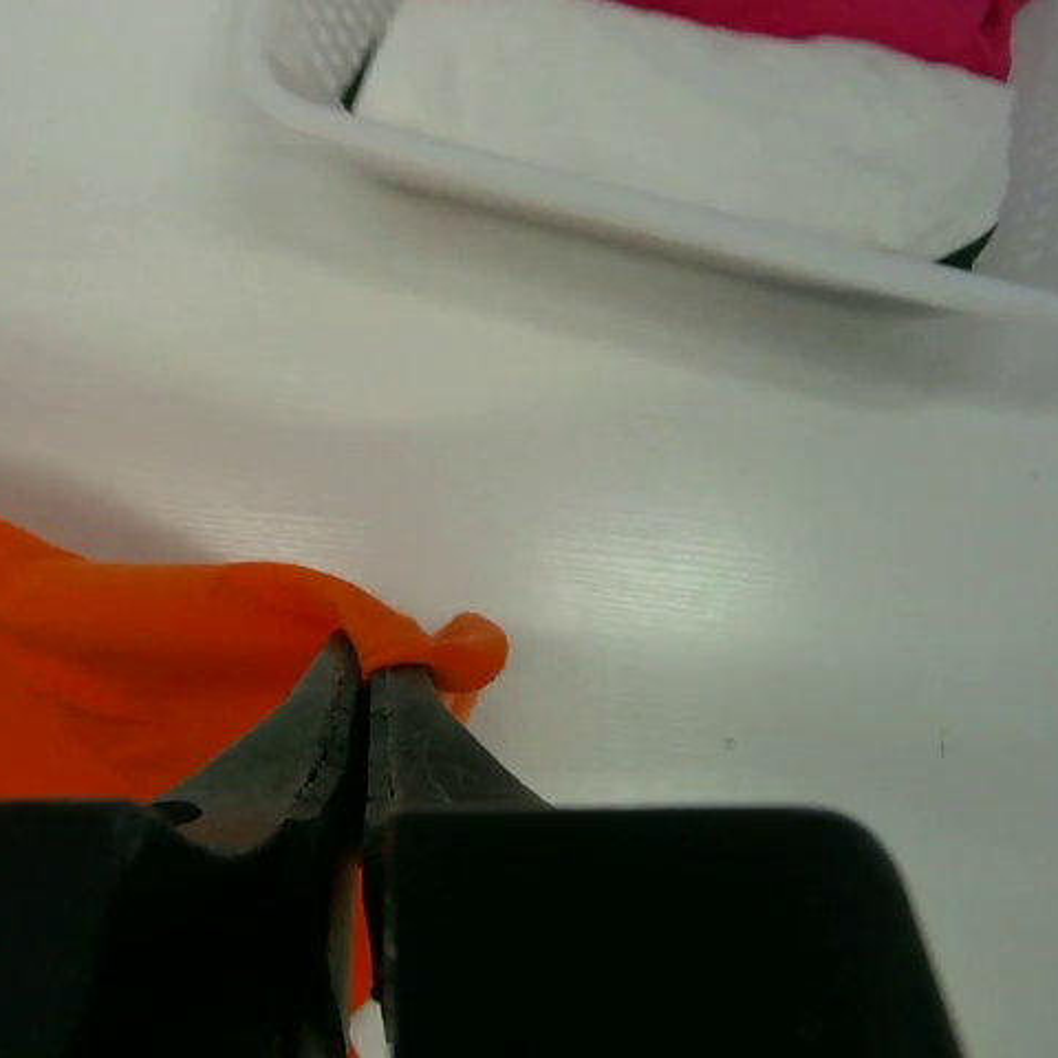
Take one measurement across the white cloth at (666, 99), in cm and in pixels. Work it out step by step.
Real size ≈ 26.9 cm
Edge pixels: (384, 38), (1006, 174)
Apparent size = sqrt((1006 - 384)^2 + (174 - 38)^2) = 637 px
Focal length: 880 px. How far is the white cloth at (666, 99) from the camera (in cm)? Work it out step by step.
Depth = focal length * real size / apparent size = 880 * 26.9 / 637 = 37.2 cm
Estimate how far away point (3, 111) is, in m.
0.46
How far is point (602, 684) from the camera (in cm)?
39.9
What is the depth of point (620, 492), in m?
0.41
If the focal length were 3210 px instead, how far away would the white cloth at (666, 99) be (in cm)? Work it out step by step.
Depth = focal length * real size / apparent size = 3210 * 26.9 / 637 = 135.6 cm
